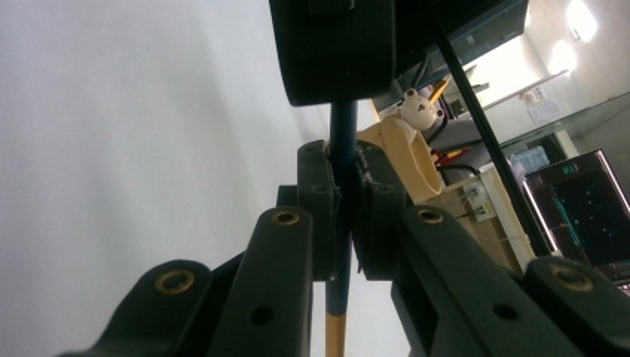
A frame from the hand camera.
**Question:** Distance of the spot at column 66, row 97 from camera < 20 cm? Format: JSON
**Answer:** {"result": true}

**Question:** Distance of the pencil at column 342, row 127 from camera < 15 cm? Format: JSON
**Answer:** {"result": true}

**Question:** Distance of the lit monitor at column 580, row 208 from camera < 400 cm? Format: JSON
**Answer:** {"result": true}

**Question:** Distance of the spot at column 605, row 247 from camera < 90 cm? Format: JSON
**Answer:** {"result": false}

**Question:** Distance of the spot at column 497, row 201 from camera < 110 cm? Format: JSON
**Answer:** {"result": false}

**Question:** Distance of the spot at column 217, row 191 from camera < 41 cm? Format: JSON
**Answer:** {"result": true}

